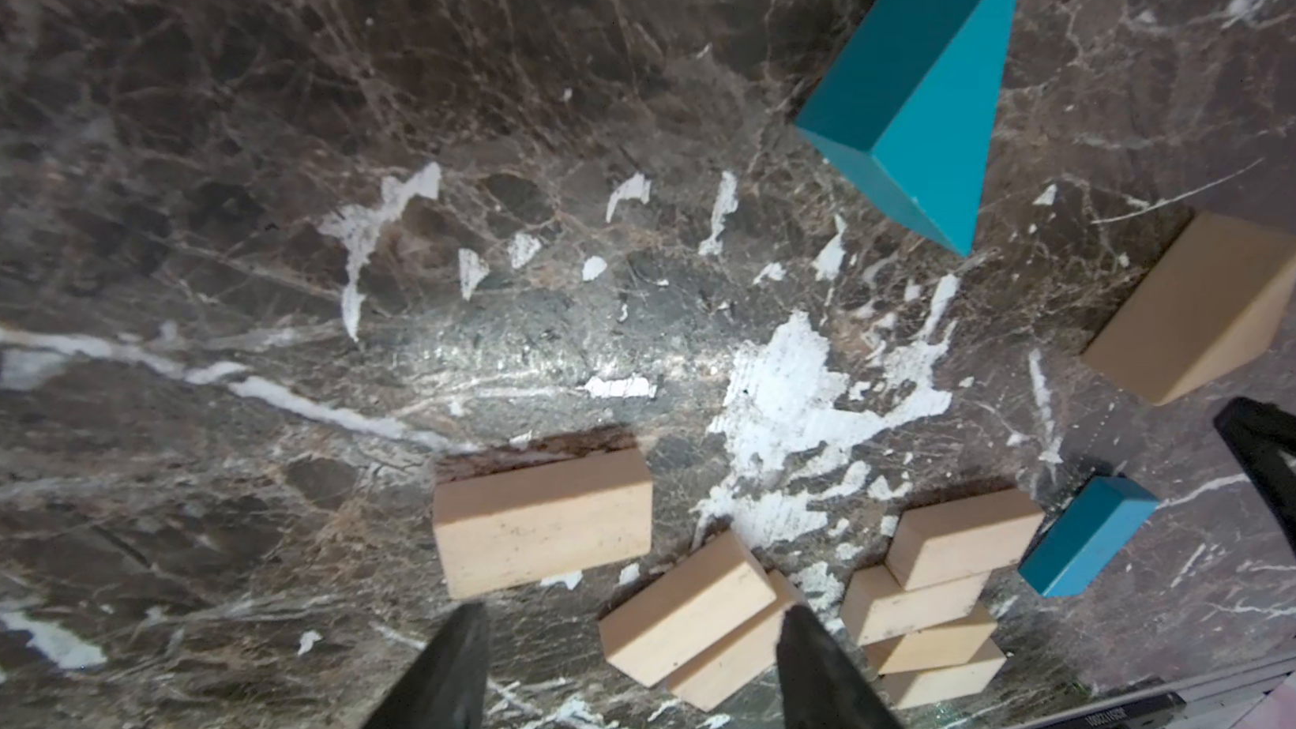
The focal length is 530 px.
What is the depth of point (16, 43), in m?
0.09
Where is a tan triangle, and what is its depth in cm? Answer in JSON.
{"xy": [1247, 337], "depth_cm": 16.8}
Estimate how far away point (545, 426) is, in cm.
14.8
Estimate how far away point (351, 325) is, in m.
0.12
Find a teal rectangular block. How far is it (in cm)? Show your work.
Location: (1110, 508)
Edge pixels: (1039, 593), (1133, 482)
Apparent span = √((1133 - 1039)² + (593 - 482)²) = 145 px
True span ≈ 6.3 cm
Distance from the camera = focal length × true span / apparent span = 530 × 6.3 / 145 = 23.0 cm
